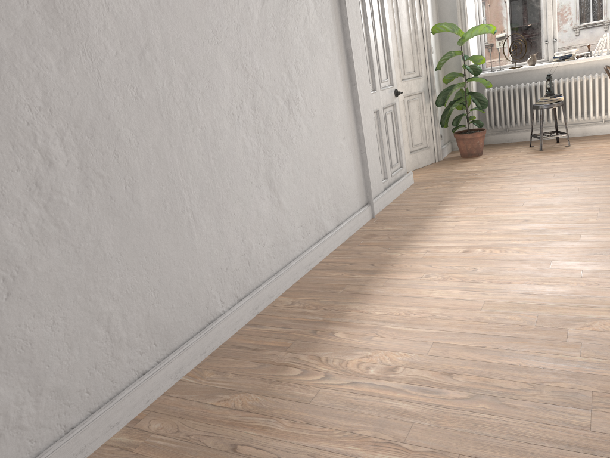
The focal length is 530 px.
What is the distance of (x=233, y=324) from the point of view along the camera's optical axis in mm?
3011

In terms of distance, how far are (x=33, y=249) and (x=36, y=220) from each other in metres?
0.11

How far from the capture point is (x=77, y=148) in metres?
2.17

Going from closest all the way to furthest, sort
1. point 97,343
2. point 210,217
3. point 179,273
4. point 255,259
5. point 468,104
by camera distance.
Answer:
1. point 97,343
2. point 179,273
3. point 210,217
4. point 255,259
5. point 468,104

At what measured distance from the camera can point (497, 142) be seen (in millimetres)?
7176

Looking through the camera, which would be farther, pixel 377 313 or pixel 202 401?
pixel 377 313

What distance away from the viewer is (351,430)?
2.05m

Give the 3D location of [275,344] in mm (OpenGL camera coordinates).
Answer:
(-157, -590, -2817)

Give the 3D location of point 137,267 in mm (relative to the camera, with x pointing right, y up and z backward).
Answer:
(-774, -156, -2439)

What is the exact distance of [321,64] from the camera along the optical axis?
13.2 feet

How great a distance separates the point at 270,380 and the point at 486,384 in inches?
38.0

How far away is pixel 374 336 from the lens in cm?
271

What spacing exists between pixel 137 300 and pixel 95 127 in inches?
31.2

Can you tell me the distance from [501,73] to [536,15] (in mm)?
814

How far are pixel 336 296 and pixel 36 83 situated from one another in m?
2.00

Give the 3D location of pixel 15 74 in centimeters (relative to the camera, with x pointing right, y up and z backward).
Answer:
(-106, 59, -194)

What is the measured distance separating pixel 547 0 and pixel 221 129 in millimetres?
5479

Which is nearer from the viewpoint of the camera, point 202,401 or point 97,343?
point 97,343

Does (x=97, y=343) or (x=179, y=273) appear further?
(x=179, y=273)

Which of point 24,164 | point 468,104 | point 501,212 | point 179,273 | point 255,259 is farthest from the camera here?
point 468,104

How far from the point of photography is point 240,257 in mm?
3124

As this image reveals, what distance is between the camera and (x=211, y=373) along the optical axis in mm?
2640

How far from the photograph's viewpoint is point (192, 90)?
2.77 metres
